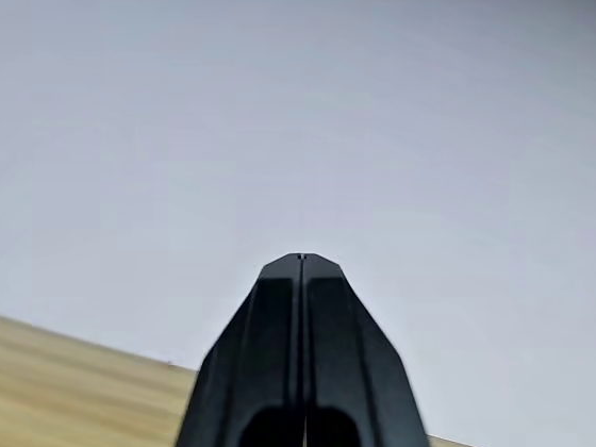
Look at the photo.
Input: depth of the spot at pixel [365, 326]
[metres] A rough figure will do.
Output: Seen from the camera, the spot at pixel [365, 326] lies at a depth of 0.07 m.
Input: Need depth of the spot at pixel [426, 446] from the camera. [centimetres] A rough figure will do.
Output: From the viewpoint of this photo, the spot at pixel [426, 446] is 5 cm away.
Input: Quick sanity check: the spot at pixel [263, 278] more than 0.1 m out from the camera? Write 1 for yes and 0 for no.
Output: 0
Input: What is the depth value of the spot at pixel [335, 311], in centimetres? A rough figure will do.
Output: The z-distance from the camera to the spot at pixel [335, 311] is 7 cm.
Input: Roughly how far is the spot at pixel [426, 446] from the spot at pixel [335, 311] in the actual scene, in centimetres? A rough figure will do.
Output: The distance from the spot at pixel [426, 446] to the spot at pixel [335, 311] is 3 cm.
